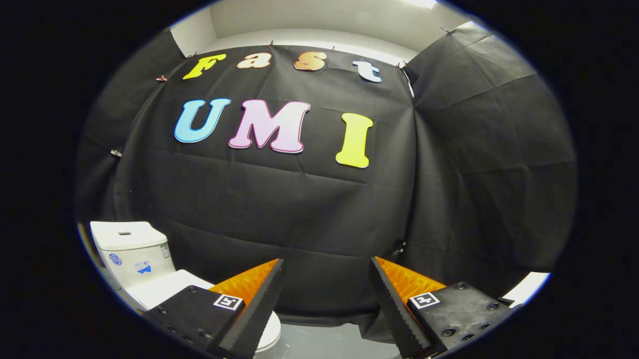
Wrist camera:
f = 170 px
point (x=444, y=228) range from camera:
55.9 cm
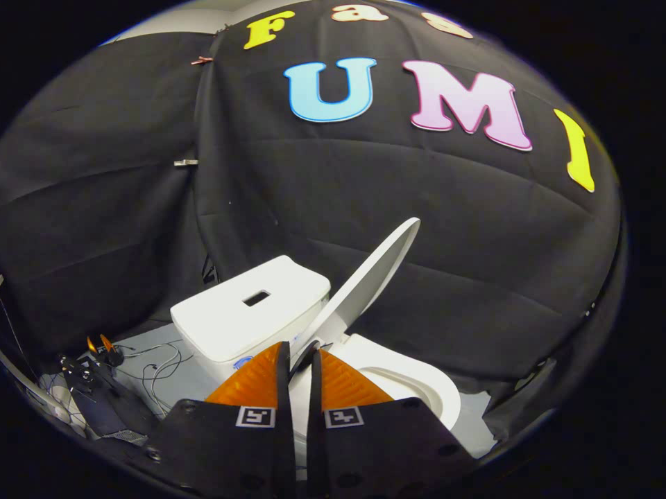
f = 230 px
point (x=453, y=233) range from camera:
59.3 cm
